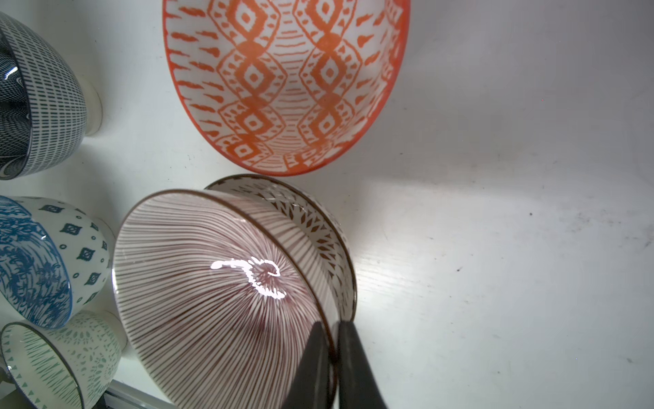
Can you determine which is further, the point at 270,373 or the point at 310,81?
the point at 310,81

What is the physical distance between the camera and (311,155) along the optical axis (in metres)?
0.117

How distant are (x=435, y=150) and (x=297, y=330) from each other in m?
0.130

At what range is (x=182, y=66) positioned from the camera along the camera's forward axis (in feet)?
0.387

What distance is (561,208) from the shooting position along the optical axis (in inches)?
5.28

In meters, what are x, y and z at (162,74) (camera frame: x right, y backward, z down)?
(-0.130, -0.180, -0.094)

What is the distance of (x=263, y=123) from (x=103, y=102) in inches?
6.71

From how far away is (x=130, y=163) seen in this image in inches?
8.21

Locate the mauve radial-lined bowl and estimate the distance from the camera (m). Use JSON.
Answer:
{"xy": [212, 283], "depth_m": 0.136}

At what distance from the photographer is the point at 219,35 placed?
0.426 feet

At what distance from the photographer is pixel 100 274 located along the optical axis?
0.210 meters

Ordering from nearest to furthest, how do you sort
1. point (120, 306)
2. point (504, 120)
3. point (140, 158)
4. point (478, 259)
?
point (120, 306), point (504, 120), point (478, 259), point (140, 158)

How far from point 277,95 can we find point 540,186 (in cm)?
16.8

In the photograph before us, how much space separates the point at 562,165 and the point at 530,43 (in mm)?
65

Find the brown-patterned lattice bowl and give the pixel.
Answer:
[318,226]

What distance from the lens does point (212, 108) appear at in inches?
4.98

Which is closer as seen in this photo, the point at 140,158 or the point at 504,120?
the point at 504,120

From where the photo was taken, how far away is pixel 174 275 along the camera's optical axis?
0.406 ft

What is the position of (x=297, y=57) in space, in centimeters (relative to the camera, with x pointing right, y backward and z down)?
(-1.9, -14.5, -8.6)
